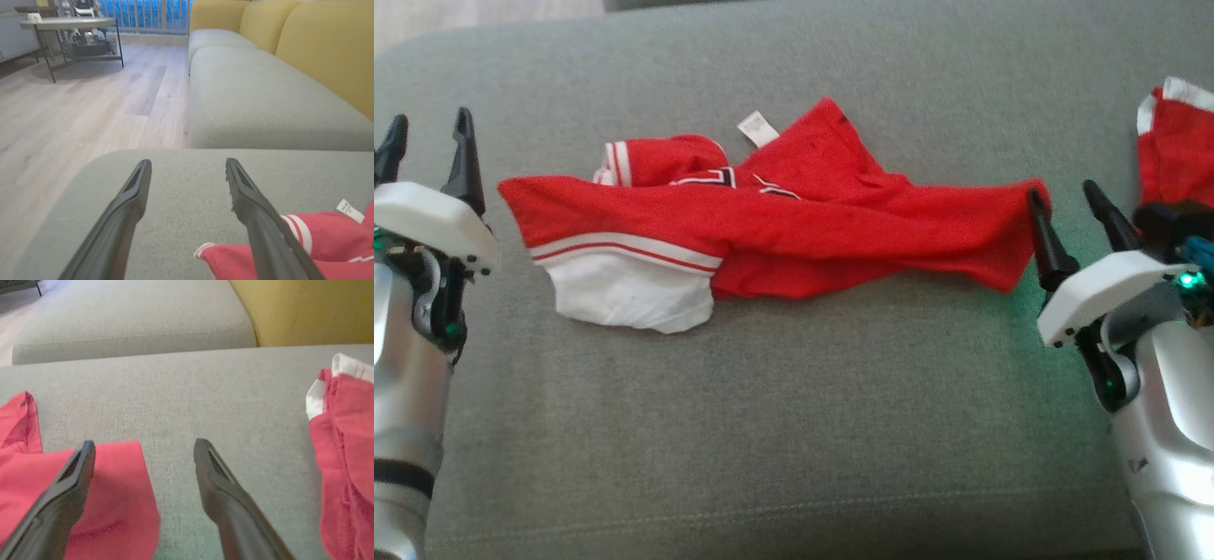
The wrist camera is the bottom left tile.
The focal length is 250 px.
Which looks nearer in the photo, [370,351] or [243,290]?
[370,351]

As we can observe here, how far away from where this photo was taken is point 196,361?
12.50 inches

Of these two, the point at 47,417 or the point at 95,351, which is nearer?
the point at 47,417

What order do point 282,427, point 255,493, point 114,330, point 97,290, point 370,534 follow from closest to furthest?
point 370,534 → point 255,493 → point 282,427 → point 114,330 → point 97,290

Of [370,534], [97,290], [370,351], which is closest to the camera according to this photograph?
[370,534]

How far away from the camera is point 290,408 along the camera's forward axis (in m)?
0.248

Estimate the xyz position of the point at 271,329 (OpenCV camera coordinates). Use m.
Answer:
(0.149, -0.162, 0.474)

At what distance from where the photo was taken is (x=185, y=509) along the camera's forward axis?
0.574 ft

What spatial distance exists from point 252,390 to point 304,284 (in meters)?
0.239

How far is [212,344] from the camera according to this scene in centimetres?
51.6

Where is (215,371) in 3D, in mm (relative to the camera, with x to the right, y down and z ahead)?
(32, -55, 297)

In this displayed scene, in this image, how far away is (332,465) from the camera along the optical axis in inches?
6.79

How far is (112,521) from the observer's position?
5.89 inches

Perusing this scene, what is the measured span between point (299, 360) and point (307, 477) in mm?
166

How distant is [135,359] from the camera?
327mm

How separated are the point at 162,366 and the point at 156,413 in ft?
0.294

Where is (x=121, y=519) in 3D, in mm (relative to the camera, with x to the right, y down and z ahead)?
(-39, 60, 152)

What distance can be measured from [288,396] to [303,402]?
0.047ft

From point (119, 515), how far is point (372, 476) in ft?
0.468

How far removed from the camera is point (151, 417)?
0.239m

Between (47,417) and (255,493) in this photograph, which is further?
(47,417)

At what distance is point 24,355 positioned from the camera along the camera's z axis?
0.522 metres

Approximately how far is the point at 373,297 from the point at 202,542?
427mm
